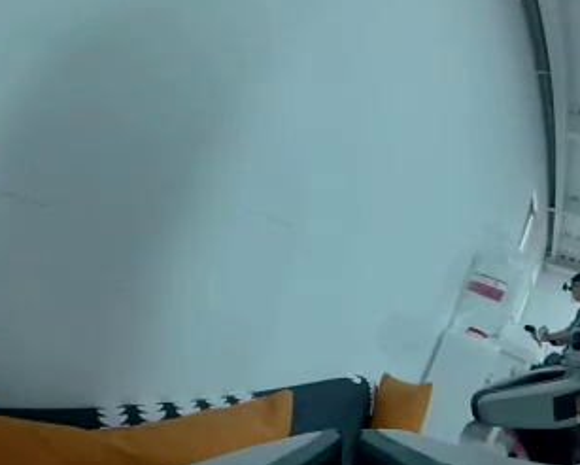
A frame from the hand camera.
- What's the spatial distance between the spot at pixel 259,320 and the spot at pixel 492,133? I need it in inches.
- about 50.9in
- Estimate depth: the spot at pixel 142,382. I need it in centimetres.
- about 41.7cm
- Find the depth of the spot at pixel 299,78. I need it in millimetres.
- about 499mm
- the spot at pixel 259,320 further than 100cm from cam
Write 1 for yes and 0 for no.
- 0
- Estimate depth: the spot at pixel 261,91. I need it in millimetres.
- about 464mm
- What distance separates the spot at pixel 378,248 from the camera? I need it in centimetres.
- about 74.1cm
